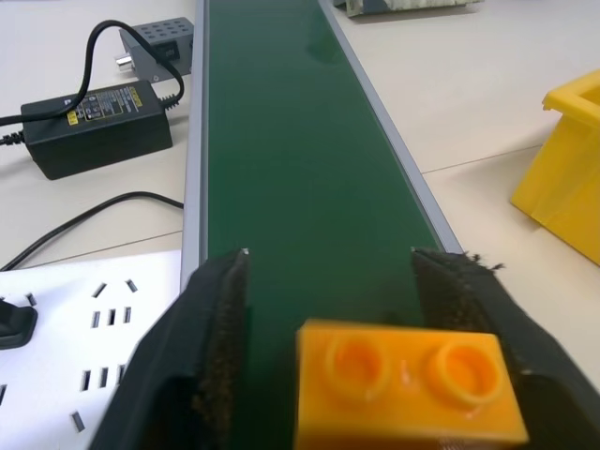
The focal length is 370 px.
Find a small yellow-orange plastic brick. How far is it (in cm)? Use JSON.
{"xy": [407, 382], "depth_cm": 6.3}
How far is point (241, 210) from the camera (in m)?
0.14
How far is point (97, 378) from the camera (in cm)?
14.7
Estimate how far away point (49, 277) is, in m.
0.17
